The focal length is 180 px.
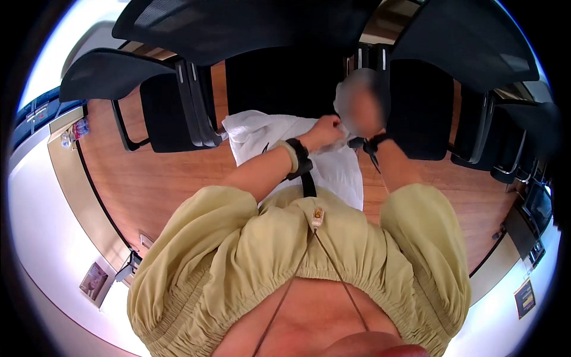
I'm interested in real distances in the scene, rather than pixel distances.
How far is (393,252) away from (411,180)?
193 mm

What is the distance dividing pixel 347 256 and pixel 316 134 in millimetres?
277

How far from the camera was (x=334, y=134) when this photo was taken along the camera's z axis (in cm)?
40.3

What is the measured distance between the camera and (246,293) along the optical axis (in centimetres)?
14.3

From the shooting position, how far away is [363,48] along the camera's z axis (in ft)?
1.202

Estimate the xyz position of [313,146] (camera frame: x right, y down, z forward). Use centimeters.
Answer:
(5.8, -8.3, 38.6)

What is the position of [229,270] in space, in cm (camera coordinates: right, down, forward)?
(-5.5, 8.3, 15.6)

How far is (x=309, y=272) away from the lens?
173mm

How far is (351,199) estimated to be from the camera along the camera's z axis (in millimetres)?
532

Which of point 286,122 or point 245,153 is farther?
point 245,153

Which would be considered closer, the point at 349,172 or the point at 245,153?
the point at 349,172

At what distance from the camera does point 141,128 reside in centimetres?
123.0

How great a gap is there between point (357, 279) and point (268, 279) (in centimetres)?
9.1

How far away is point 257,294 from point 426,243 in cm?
19.3

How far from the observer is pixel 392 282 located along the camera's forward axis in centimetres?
14.1

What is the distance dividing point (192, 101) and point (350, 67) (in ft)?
1.703

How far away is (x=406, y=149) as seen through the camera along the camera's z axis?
0.599 meters

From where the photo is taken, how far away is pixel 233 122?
27.86 inches

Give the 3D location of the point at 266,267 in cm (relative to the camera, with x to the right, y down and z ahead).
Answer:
(-2.0, 8.1, 16.6)

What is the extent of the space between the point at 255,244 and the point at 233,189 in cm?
10.5
